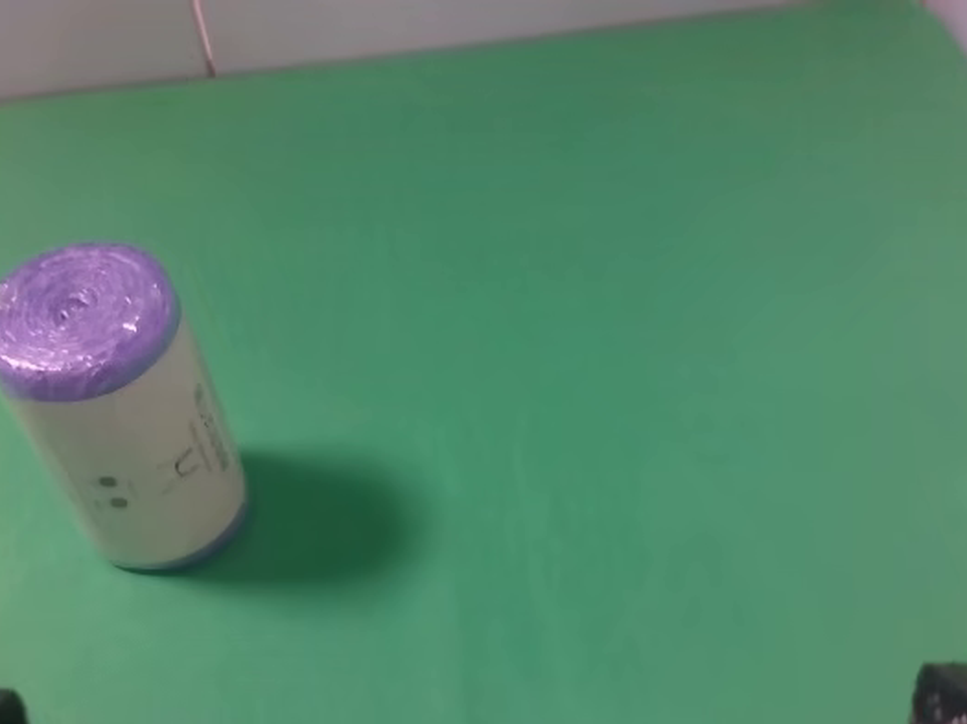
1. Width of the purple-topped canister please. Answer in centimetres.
About 6.2 centimeters
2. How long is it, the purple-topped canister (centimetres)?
About 12.5 centimeters
